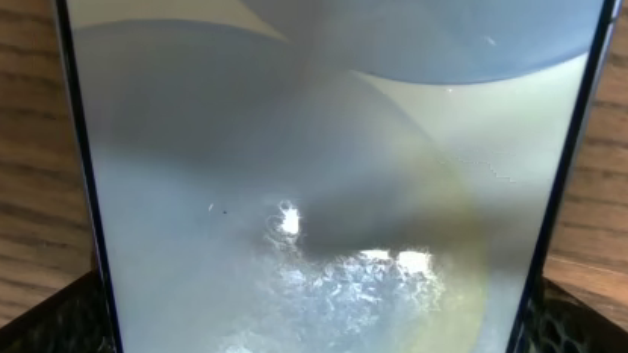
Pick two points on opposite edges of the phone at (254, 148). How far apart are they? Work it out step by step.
Real span ~ 7.2 cm
Opposite edges: (78, 143), (571, 159)
Apparent span = sqrt((571 - 78)**2 + (159 - 143)**2) = 493 px
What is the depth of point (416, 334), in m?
0.086
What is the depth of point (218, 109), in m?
0.068
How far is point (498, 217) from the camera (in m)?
0.075
